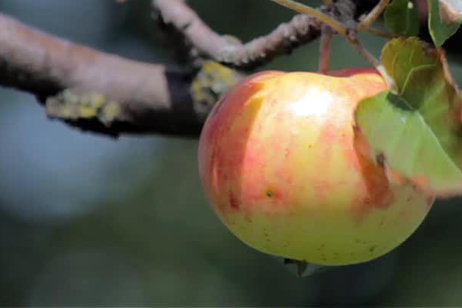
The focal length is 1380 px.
<question>What width must the gripper clear to close on the ripe apple near (304, 169)?
A: 4 cm
B: 9 cm
C: 6 cm</question>
<answer>C</answer>
<question>How wide does the yellow-green leaf near (419, 121) measure?
A: 1 cm
B: 6 cm
C: 3 cm
D: 12 cm</question>
<answer>C</answer>
<question>If I'm looking through this camera, how far away is the yellow-green leaf near (419, 121)?
A: 65 cm
B: 116 cm
C: 36 cm
D: 209 cm</question>
<answer>C</answer>
<question>Camera-to-ripe apple near (304, 169) range?
A: 38 cm
B: 74 cm
C: 143 cm
D: 20 cm</question>
<answer>A</answer>
